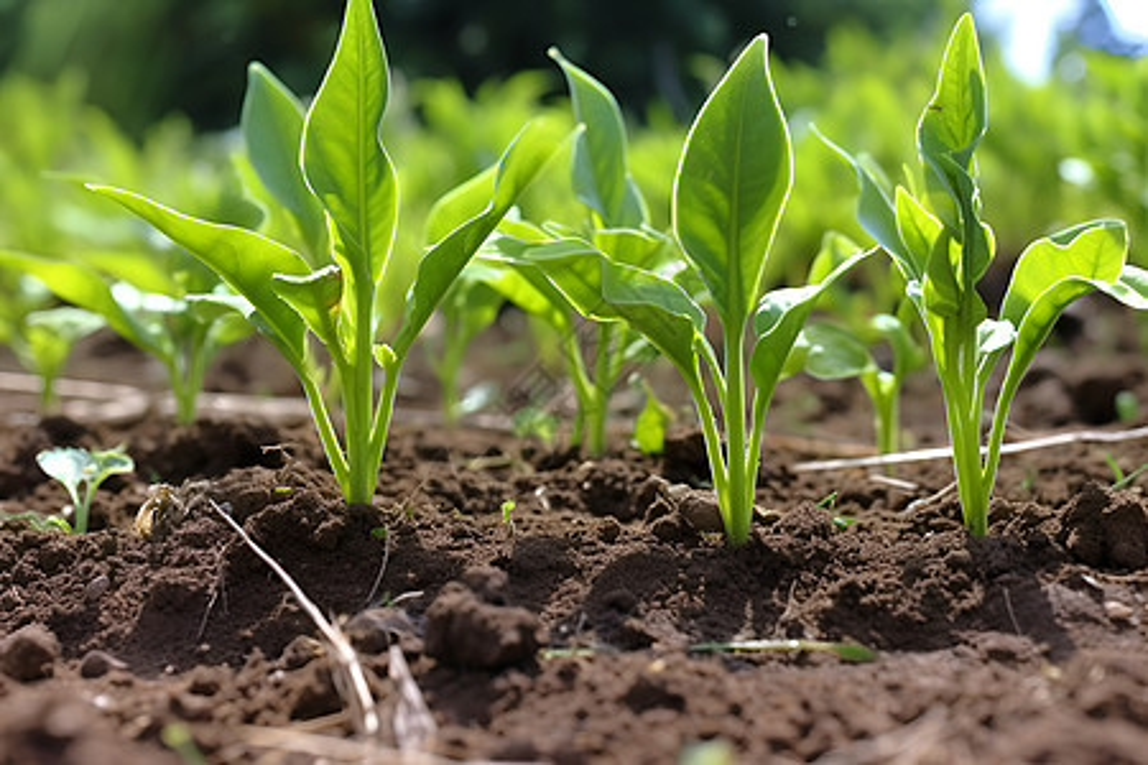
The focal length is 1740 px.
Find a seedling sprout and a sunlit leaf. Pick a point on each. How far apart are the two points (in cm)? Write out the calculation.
Seedling sprout: at (82, 475), depth ≈ 59.1 cm
Sunlit leaf: at (733, 184), depth ≈ 53.7 cm
Difference across the image ≈ 23.6 cm
Depth difference = 59.1 - 53.7 = 5.4 cm
Distance = sqrt(difference across the image^2 + depth difference^2) = sqrt(23.6^2 + 5.4^2) = 24.2 cm
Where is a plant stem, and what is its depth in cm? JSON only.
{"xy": [735, 439], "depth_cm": 53.9}
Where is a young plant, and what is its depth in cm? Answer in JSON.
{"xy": [725, 266], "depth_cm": 54.8}
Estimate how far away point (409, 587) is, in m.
0.524
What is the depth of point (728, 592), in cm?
52.3
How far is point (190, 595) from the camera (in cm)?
52.9
